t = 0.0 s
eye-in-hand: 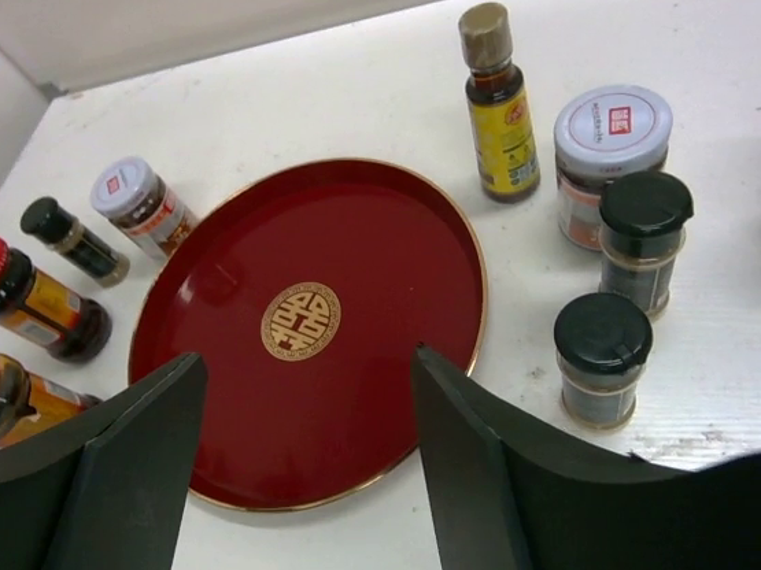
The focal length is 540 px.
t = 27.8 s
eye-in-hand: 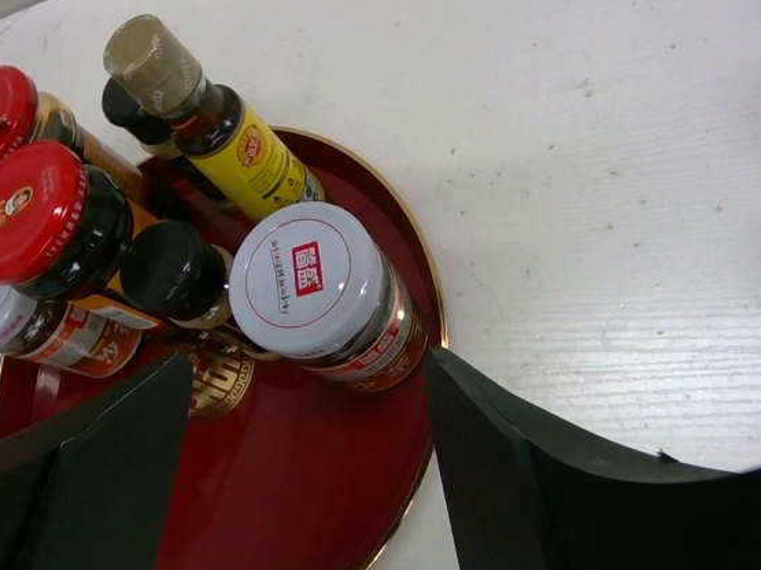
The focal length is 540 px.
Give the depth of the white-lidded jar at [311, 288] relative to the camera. 201 millimeters
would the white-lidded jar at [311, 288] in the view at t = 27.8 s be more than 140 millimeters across No
